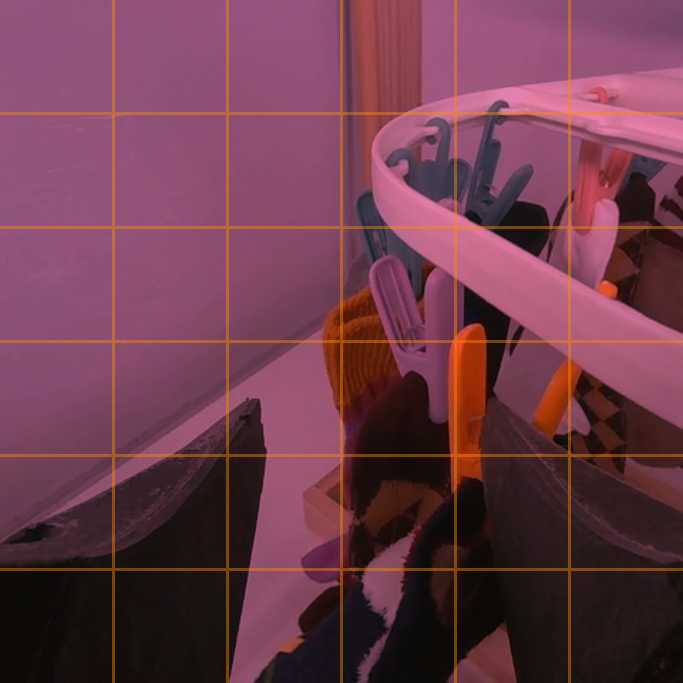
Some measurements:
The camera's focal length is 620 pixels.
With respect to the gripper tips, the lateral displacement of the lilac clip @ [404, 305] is 1.0 cm to the right.
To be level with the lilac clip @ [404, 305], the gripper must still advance 5.8 cm.
